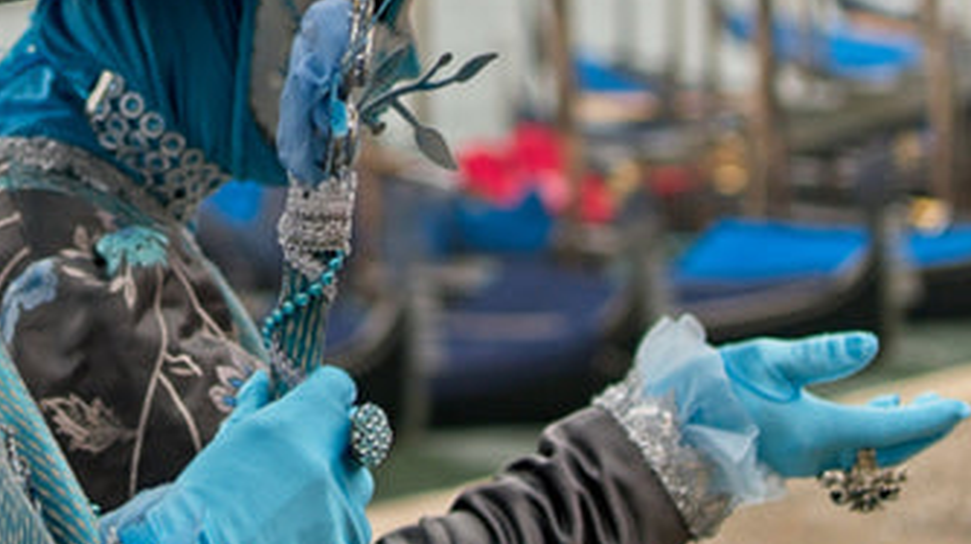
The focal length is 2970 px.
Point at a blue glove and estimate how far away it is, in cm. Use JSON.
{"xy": [818, 420], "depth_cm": 156.5}
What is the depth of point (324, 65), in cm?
143.8
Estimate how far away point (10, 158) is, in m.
1.89
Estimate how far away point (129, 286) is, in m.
1.78
